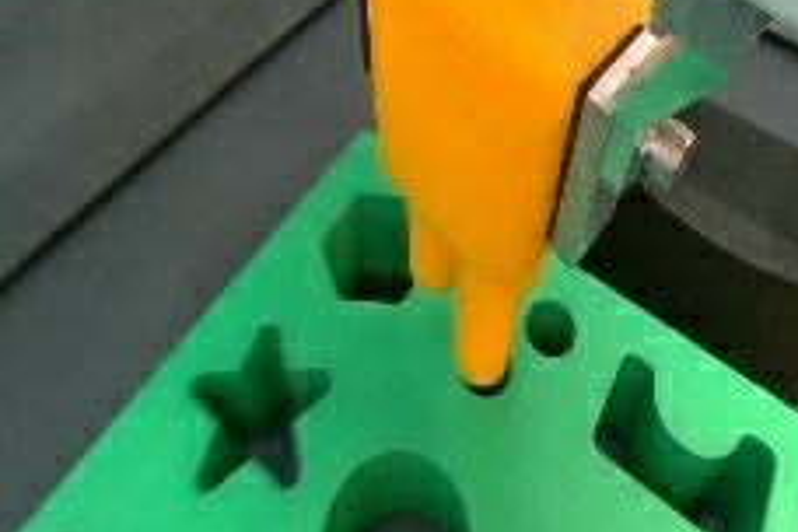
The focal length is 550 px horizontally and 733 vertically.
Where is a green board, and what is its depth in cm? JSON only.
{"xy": [631, 505], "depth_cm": 19.8}
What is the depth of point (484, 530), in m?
0.194
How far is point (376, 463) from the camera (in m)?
0.211
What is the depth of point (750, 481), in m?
0.219
